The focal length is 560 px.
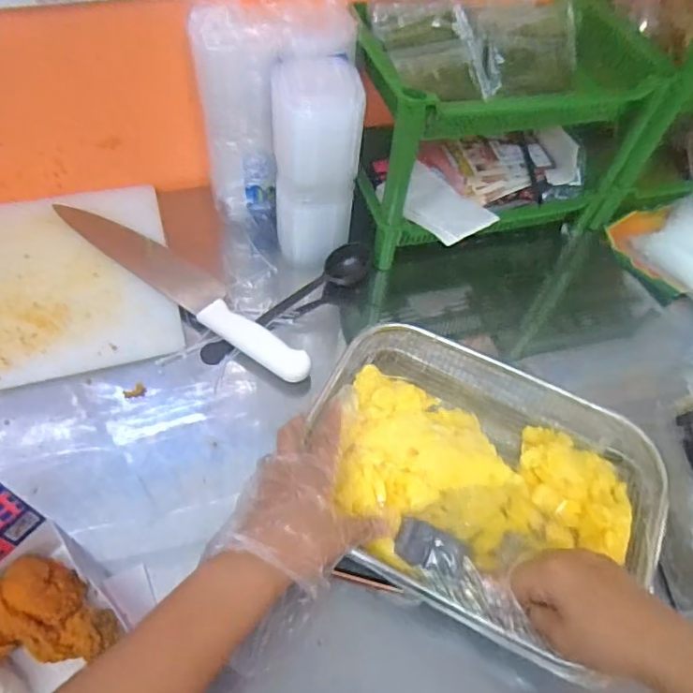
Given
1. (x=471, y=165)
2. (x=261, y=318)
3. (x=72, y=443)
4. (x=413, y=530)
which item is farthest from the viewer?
(x=471, y=165)

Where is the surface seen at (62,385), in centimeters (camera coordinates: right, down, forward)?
(-27.0, 3.7, 53.0)

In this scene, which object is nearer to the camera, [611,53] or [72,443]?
[72,443]

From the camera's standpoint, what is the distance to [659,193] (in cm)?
70.0

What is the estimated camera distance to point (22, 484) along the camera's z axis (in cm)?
47.9

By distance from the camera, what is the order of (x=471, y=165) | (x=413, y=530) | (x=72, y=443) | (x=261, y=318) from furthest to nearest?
(x=471, y=165) > (x=261, y=318) > (x=72, y=443) > (x=413, y=530)

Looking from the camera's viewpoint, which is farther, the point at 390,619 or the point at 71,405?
the point at 71,405

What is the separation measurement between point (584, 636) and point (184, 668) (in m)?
0.246

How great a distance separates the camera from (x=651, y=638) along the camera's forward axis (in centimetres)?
33.5

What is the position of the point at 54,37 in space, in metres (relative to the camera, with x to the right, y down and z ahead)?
(-0.275, -0.291, 0.525)

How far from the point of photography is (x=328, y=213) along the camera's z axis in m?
0.601

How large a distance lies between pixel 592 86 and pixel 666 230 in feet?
0.697

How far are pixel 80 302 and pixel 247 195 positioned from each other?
21.6cm

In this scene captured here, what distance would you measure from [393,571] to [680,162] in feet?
2.278

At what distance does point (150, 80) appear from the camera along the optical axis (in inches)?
23.15

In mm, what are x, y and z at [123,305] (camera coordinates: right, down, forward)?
(-230, -42, 573)

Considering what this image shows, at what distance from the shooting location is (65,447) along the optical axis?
19.78 inches

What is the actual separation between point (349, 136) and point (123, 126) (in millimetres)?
271

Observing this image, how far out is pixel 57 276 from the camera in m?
0.589

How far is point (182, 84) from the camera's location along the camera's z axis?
0.601 metres

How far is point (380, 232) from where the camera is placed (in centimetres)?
62.2

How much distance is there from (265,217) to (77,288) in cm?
22.4

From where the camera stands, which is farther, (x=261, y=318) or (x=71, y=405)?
(x=261, y=318)
